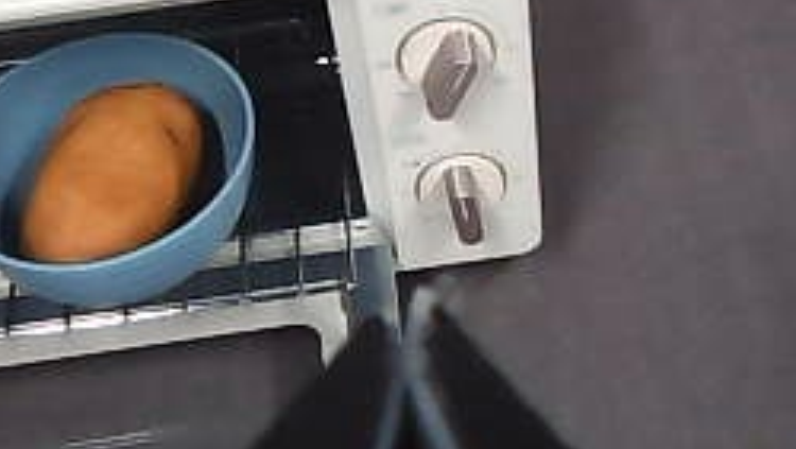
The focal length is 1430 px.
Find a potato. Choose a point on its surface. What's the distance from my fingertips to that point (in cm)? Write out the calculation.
Where the fingertips would meet: pixel (415, 346), depth ~ 13.4 cm
Potato: pixel (113, 186), depth ~ 54.3 cm
Ahead = object depth - fingertip depth = 54.3 - 13.4 = 40.9 cm
Right of the fingertips ~ -11.5 cm
Down from the fingertips ~ 1.9 cm
Straight-line distance = sqrt(ahead**2 + right**2 + down**2) = sqrt(40.9**2 + (-11.5)**2 + 1.9**2) = 42.5 cm
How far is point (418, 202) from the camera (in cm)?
59.9
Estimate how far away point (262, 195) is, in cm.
64.7
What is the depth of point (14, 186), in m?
0.581
